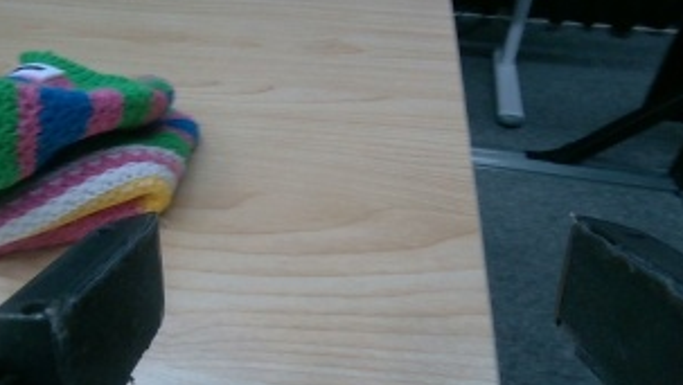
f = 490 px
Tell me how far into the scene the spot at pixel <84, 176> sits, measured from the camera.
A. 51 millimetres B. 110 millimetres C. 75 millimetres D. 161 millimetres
D
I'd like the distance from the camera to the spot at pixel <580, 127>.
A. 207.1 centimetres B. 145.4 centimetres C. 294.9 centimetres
B
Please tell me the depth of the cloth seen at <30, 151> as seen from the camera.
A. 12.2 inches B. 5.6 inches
B
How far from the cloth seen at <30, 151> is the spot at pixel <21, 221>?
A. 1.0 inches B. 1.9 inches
A
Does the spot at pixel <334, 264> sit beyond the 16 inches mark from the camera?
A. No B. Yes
A
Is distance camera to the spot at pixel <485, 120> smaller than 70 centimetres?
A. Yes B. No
B
